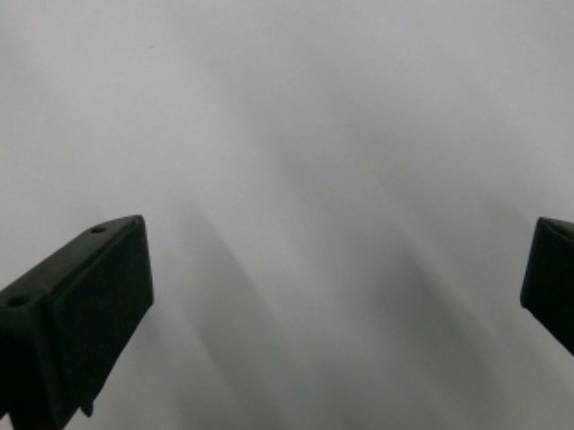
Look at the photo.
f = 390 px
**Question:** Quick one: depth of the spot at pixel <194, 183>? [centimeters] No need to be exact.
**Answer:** Looks like 12 centimeters.

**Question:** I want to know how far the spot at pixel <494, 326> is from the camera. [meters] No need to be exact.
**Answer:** About 0.12 meters.

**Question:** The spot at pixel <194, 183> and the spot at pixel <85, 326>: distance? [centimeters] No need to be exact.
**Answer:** It's about 6 centimeters.

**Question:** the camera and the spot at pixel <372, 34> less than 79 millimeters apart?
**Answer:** No

